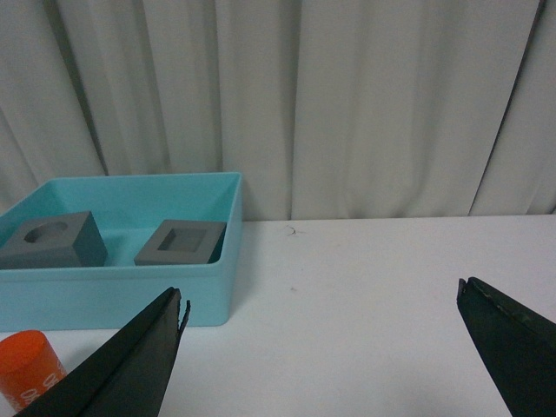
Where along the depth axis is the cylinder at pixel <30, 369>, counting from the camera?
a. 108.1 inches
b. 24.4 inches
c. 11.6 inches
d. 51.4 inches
c.
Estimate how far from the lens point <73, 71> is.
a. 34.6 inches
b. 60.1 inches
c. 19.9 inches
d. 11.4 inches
c.
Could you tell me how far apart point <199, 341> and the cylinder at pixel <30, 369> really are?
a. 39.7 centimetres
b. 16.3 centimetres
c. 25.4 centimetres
b.
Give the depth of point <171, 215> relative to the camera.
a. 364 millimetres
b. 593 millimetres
b.
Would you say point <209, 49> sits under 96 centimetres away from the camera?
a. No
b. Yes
b.
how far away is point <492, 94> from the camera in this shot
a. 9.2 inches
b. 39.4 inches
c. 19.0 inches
c.
